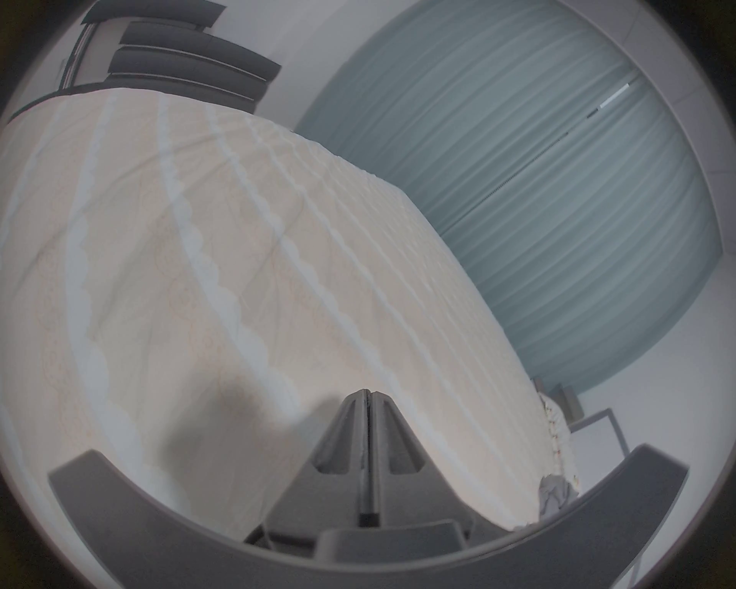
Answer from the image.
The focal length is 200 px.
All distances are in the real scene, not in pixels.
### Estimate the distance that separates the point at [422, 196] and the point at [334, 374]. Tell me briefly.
roughly 135.7 centimetres

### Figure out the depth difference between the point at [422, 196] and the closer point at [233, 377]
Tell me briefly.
It's 113.7 centimetres farther away.

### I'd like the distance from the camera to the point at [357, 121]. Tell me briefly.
About 123.2 centimetres.

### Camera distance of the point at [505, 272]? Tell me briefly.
Approximately 110.8 centimetres.

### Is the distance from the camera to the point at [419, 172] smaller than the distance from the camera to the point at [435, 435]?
No.

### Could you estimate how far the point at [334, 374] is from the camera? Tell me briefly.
12.4 centimetres from the camera.

